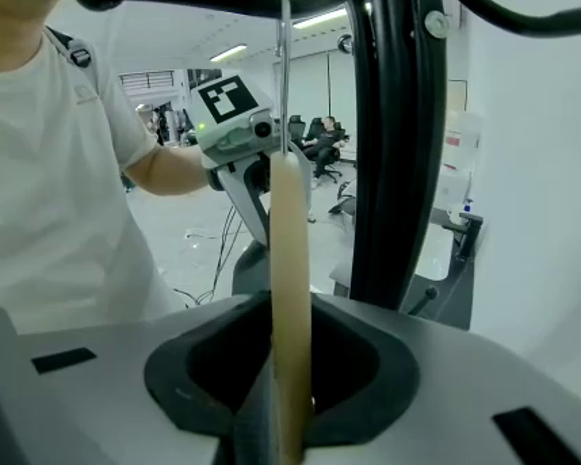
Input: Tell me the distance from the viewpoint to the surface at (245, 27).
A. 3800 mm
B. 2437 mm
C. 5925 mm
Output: B. 2437 mm
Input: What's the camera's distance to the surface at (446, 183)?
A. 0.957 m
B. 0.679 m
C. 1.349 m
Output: C. 1.349 m
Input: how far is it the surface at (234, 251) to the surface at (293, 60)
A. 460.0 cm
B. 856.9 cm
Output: A. 460.0 cm
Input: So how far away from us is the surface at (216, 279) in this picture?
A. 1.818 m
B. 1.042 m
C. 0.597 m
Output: A. 1.818 m
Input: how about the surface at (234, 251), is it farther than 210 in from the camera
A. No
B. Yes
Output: A. No
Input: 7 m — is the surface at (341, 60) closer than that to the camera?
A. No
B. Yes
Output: B. Yes
